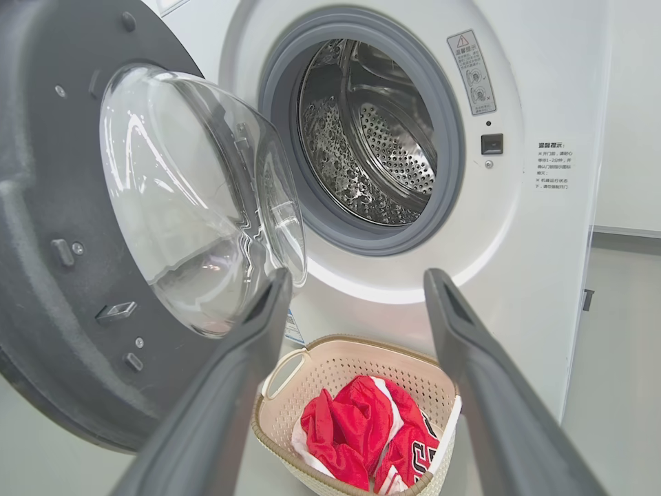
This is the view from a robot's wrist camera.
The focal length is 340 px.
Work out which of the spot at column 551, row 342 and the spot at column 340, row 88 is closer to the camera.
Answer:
the spot at column 551, row 342
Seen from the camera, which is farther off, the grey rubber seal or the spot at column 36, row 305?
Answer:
the grey rubber seal
